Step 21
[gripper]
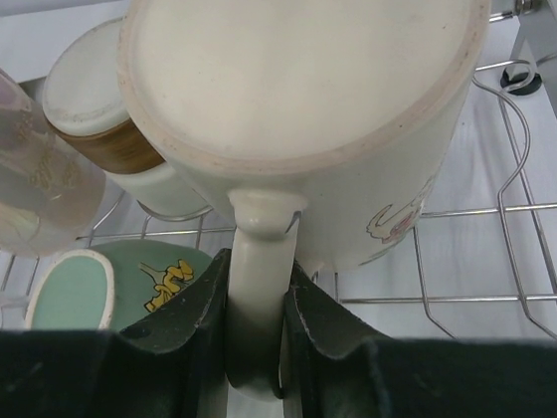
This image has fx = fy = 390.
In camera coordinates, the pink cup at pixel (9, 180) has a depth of 20.1 cm.
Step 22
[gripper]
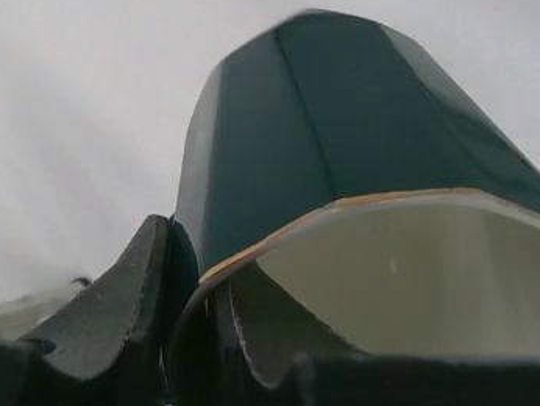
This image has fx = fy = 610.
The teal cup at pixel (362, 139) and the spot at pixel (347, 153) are 0.6 cm apart.
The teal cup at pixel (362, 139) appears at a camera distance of 11.0 cm.
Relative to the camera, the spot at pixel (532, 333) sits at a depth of 14.4 cm.
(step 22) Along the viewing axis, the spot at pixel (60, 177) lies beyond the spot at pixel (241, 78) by 33.5 cm.
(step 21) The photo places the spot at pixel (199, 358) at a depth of 7.2 cm.
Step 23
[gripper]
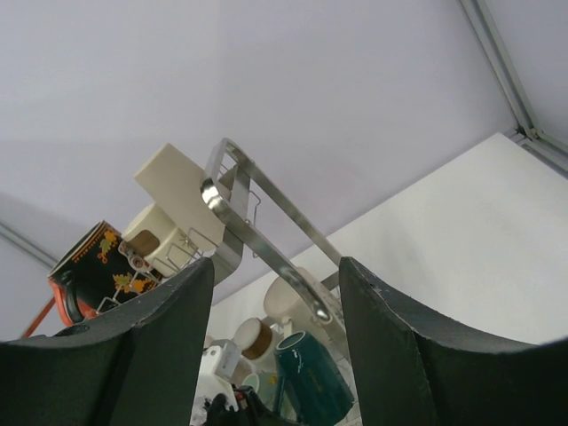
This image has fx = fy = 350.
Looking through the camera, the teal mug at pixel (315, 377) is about 45.1 cm away.
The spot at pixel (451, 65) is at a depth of 70.5 cm.
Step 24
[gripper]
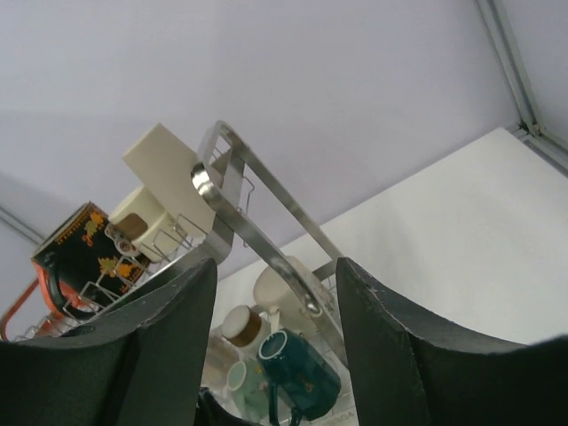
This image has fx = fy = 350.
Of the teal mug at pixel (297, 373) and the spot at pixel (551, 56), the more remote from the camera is the spot at pixel (551, 56).
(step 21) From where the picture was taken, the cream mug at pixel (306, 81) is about 9.9 cm away.
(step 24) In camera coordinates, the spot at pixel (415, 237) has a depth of 67.7 cm.
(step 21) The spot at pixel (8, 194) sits 20.3 cm from the camera.
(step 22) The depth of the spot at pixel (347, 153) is 10.6 cm.
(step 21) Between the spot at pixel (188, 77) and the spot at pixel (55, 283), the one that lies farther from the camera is the spot at pixel (55, 283).
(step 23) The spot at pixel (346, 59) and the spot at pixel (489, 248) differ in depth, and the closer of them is the spot at pixel (489, 248).
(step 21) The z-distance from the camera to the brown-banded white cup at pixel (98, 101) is 15.4 cm.
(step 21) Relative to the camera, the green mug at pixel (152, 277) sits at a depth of 15.9 cm.
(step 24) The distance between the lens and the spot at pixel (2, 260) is 88.8 cm.
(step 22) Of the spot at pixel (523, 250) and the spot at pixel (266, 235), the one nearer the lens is the spot at pixel (266, 235).
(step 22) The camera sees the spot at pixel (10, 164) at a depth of 51.4 cm.
